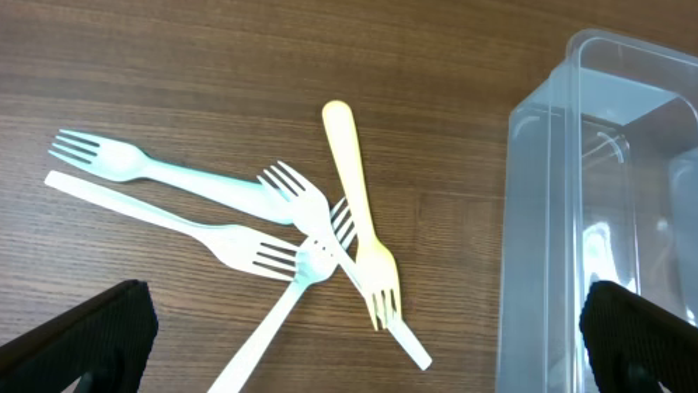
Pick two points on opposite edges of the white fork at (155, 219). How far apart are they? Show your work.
Actual size ≈ 16.4 cm
Endpoints: (44, 182), (293, 265)
Size in the image = √((293 − 44)² + (265 − 182)²) = 262 px
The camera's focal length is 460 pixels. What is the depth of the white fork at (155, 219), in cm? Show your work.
Distance = focal length × actual size / size in the image = 460 × 16.4 / 262 = 28.8 cm
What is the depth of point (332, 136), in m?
0.329
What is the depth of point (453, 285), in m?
0.316
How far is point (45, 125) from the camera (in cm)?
29.3
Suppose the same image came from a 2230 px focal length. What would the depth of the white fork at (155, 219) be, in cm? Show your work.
Distance = focal length × actual size / size in the image = 2230 × 16.4 / 262 = 139.6 cm
